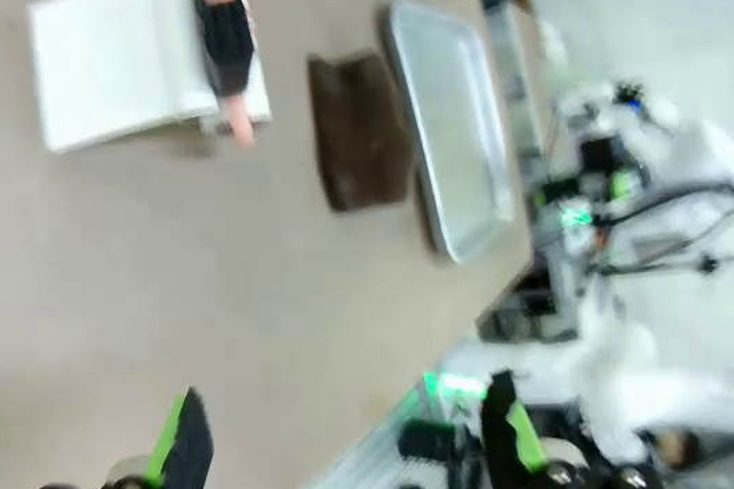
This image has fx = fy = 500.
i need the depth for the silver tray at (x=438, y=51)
About 28.1 in
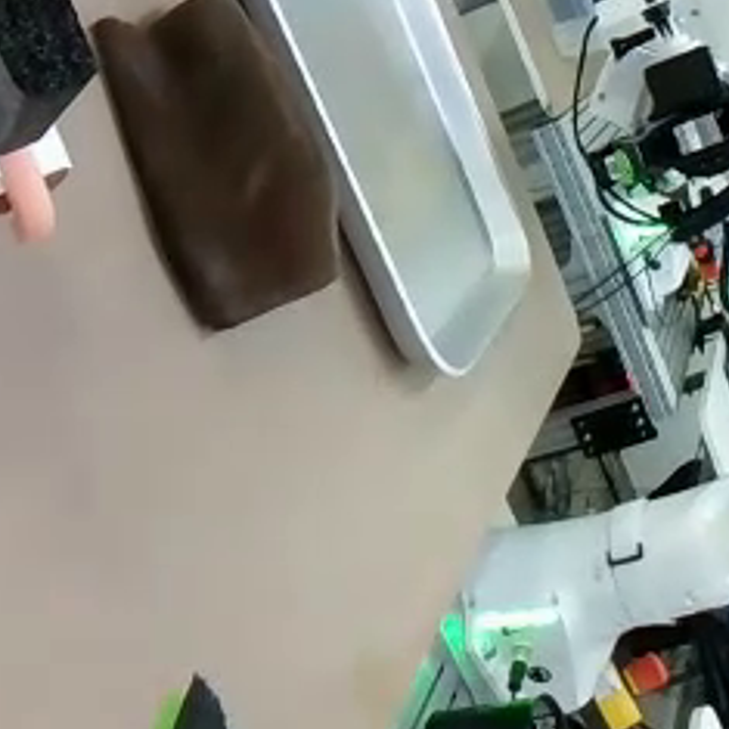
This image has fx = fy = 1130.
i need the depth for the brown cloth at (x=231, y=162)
About 21.9 in
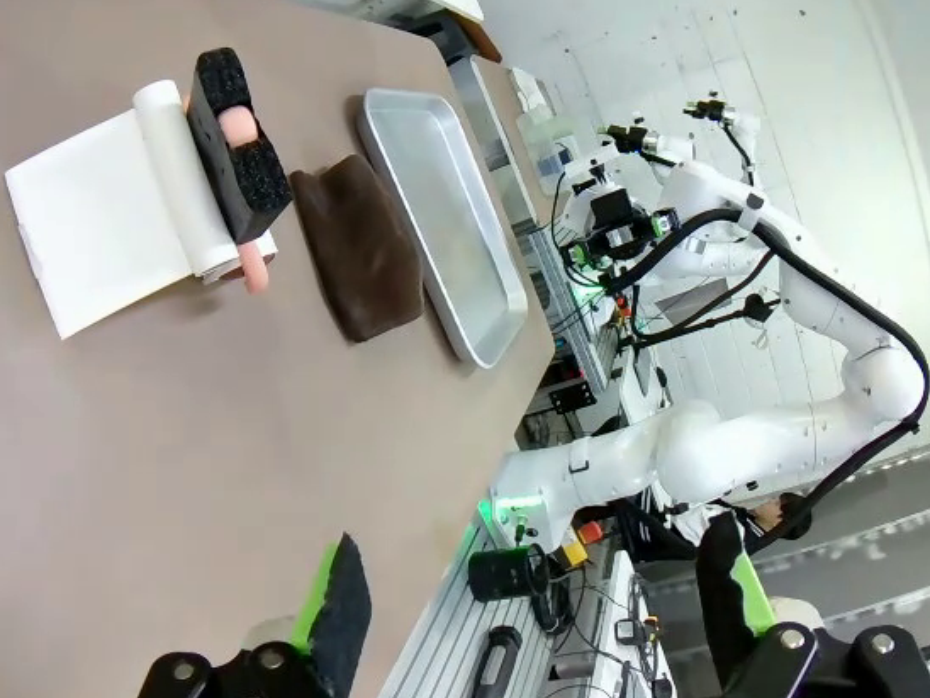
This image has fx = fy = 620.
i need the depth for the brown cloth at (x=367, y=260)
About 21.9 in
